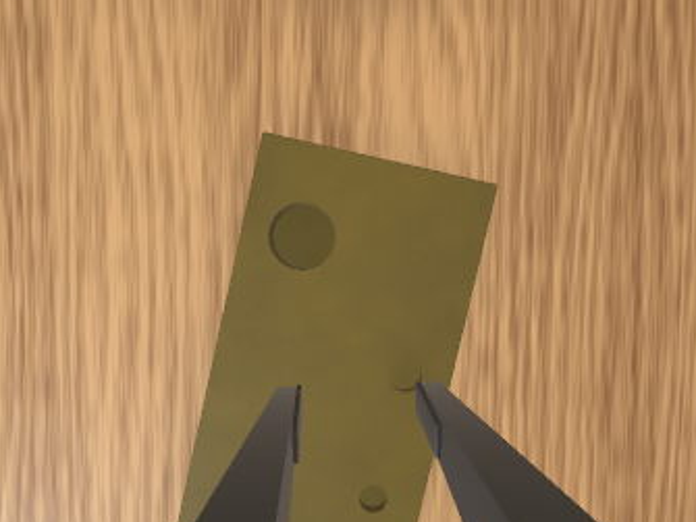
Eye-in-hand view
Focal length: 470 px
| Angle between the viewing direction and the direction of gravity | 2 deg |
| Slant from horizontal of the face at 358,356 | 0 deg |
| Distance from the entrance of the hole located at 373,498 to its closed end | 0.6 centimeters |
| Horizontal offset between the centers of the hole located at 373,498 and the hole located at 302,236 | 12.8 centimeters |
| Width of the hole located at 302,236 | 3.1 centimeters |
